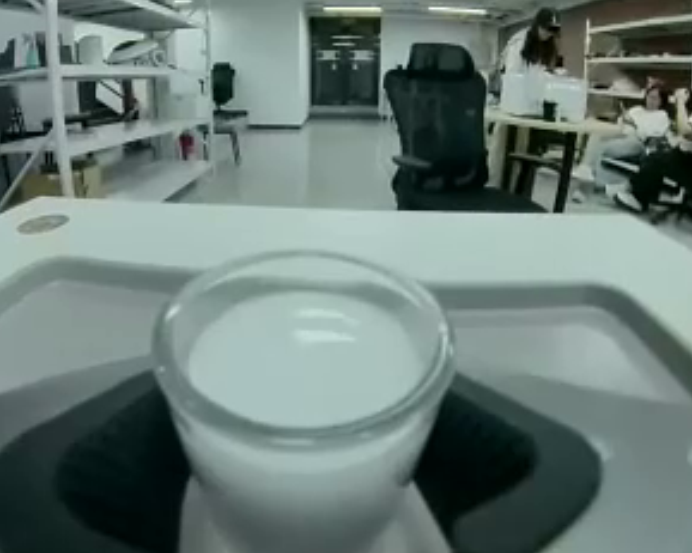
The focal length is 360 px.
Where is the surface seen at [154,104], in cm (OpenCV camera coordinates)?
(-151.6, -131.5, 237.2)

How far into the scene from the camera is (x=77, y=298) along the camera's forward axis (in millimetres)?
175

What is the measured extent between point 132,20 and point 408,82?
1.830 meters

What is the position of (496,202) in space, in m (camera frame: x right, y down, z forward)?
(0.586, -0.266, 1.339)

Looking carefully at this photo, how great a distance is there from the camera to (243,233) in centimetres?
32.3

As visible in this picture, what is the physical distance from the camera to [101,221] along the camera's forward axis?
0.317 meters

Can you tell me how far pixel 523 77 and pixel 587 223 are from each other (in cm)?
173.2

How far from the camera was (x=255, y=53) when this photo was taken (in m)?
4.097

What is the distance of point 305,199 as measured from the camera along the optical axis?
2.529 meters

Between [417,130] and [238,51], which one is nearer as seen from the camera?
[417,130]

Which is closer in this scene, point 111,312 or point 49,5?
point 111,312

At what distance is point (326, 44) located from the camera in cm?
412.2

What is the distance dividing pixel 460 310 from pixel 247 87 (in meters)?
5.022

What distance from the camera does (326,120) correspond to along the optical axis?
4597 millimetres

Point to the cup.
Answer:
(305, 398)

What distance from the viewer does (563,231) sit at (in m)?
0.355

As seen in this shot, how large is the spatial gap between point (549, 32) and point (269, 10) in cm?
384.0

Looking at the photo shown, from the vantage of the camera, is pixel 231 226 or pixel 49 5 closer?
pixel 231 226
